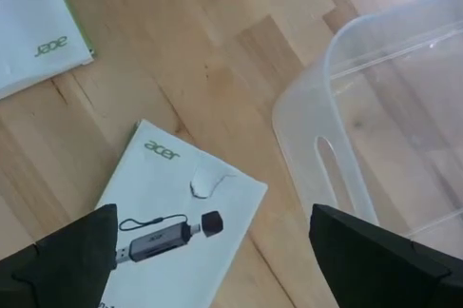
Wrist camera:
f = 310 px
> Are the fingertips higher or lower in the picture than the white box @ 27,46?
In the picture, the fingertips appear lower than the white box @ 27,46.
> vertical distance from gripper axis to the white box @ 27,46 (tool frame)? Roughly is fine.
Shift 6 cm up to line up.
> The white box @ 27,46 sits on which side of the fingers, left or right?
Left for the white box @ 27,46.
